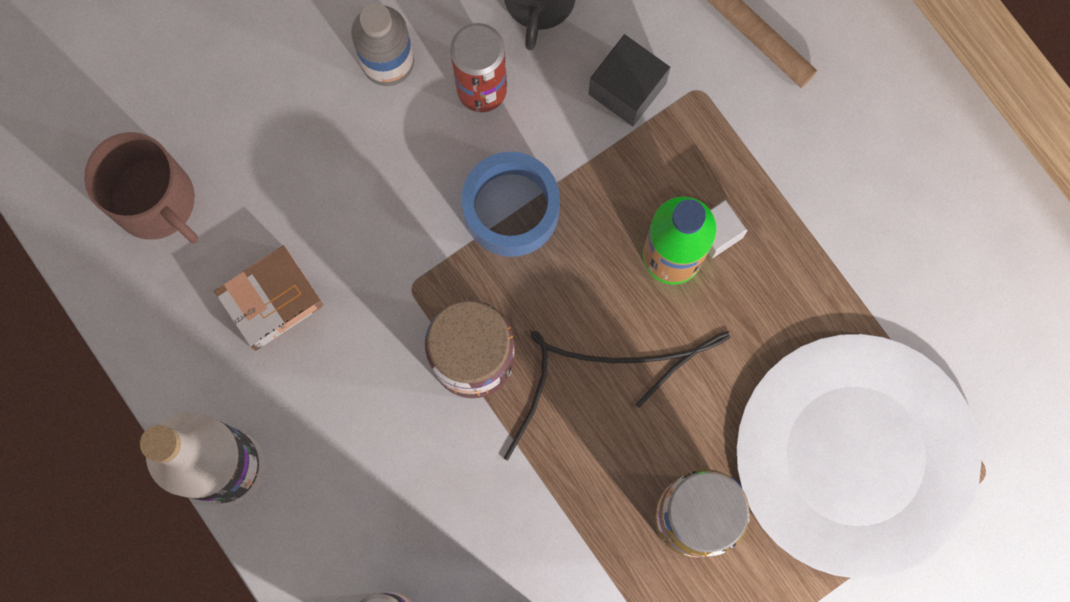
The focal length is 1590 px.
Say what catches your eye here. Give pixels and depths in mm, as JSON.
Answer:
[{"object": "mug", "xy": [539, 15], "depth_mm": 1644}, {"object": "jar", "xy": [702, 514], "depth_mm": 1457}]

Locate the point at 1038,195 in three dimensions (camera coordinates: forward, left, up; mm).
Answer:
(1655, -522, 110)

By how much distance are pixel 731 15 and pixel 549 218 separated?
295 mm

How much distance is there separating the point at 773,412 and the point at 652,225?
0.791ft

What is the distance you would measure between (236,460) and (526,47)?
51.9cm

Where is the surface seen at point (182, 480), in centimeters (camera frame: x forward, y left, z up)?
(139.3, 30.8, -15.7)

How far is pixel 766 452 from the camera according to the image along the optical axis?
1599 millimetres

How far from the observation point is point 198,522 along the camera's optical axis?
96.61 inches

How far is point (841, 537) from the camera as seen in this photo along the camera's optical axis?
158.7 cm

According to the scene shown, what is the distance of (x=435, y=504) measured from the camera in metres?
1.602

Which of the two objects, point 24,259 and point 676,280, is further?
point 24,259

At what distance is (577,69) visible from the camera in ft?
5.506

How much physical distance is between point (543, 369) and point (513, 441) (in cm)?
7.9

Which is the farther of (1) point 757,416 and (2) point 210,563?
(2) point 210,563

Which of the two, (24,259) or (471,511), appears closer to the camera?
(471,511)

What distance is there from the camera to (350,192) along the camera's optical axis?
165.6 cm

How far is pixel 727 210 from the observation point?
1612 millimetres

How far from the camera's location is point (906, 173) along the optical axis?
165.9 centimetres
